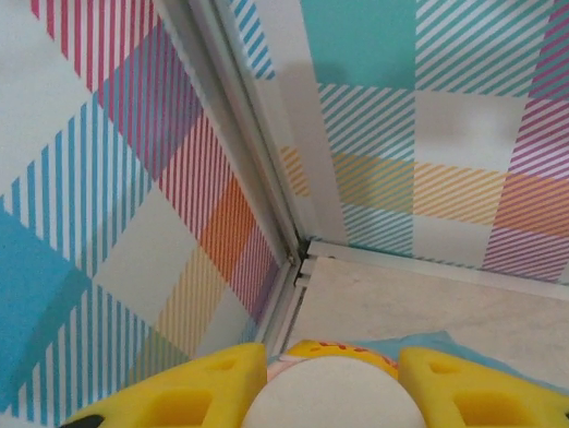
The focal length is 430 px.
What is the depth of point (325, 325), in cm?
50.9
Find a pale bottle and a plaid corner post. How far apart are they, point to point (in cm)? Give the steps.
Pale bottle: pixel (335, 424), depth ≈ 6.1 cm
Plaid corner post: pixel (222, 85), depth ≈ 37.5 cm
Difference across the image ≈ 16.7 cm
Depth difference = 37.5 − 6.1 = 31.4 cm
Total distance = √(difference across the image² + depth difference²) = √(16.7² + 31.4²) = 35.6 cm
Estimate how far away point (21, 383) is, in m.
0.250
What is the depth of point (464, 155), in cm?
39.9
